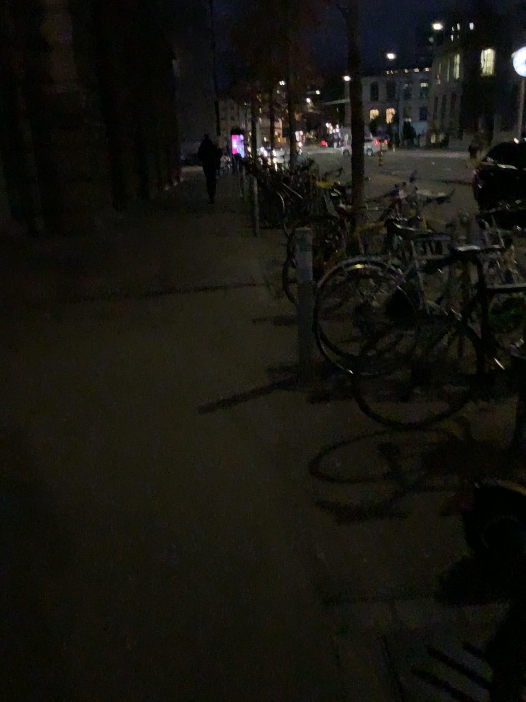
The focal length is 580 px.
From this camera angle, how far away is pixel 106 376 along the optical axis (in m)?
3.77

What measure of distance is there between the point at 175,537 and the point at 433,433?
4.75ft

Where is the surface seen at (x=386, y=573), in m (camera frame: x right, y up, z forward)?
(0.43, -0.80, 2.02)

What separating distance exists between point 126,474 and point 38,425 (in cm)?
78

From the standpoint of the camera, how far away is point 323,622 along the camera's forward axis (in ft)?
5.96

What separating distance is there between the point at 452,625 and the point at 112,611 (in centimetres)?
107

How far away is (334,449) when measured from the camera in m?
2.84

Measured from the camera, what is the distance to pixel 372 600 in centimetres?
190

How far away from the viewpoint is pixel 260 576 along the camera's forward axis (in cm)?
202

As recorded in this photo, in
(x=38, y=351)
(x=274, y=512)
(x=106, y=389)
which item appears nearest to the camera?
(x=274, y=512)

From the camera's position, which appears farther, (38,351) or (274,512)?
(38,351)

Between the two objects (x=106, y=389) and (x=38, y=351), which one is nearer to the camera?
(x=106, y=389)

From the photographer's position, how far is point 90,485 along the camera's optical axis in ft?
8.43

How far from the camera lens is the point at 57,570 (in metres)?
2.05

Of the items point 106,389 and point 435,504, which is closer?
point 435,504

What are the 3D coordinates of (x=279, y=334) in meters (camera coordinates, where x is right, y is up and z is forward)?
(0.14, 0.07, 4.56)

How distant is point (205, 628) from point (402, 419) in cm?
166

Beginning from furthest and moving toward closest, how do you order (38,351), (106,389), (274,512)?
(38,351) > (106,389) > (274,512)

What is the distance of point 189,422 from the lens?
3148 millimetres

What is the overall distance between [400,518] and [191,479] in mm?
917

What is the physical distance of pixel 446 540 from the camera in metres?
2.17

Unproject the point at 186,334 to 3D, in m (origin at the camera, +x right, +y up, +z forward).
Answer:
(-0.59, 0.07, 4.57)

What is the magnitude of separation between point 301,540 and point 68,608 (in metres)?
0.84
